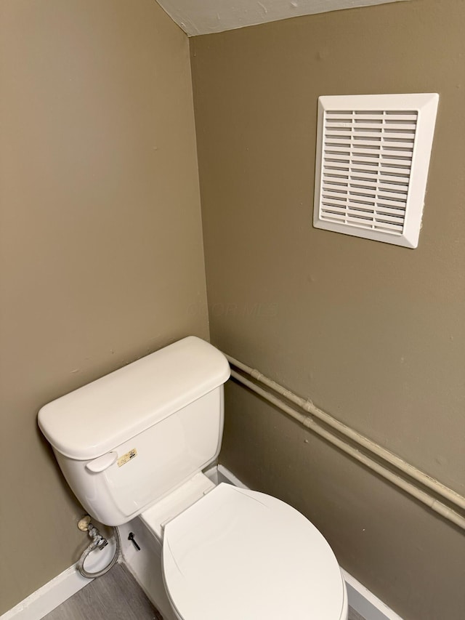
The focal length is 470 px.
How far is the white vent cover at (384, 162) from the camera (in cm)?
87.9
